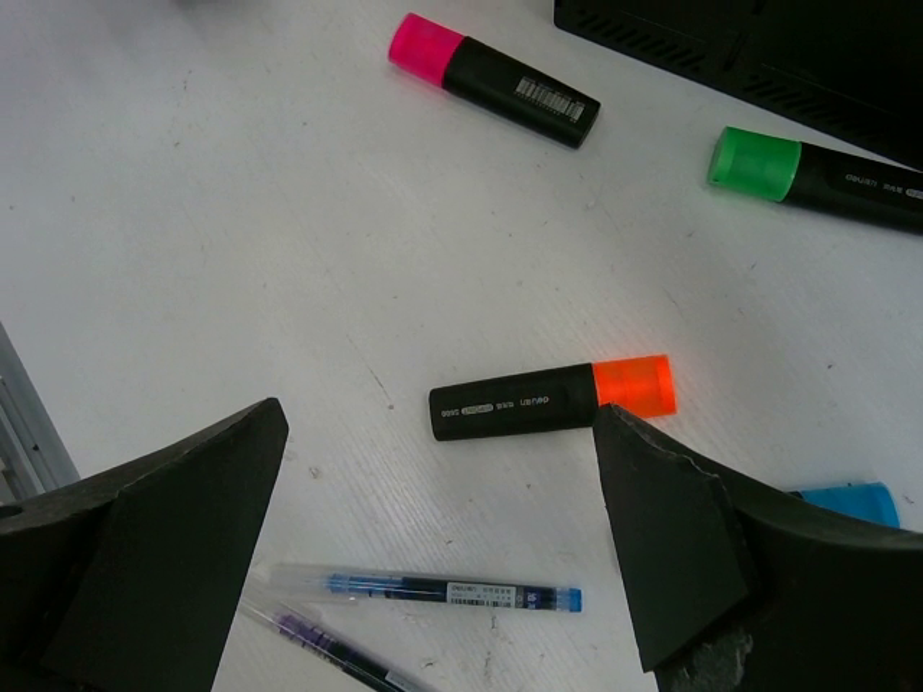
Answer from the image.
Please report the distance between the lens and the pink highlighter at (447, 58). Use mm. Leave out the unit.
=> 265
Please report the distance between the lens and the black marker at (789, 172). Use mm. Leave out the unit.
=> 237
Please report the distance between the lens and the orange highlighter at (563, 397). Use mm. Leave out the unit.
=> 240
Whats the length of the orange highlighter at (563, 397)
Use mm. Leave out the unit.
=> 104
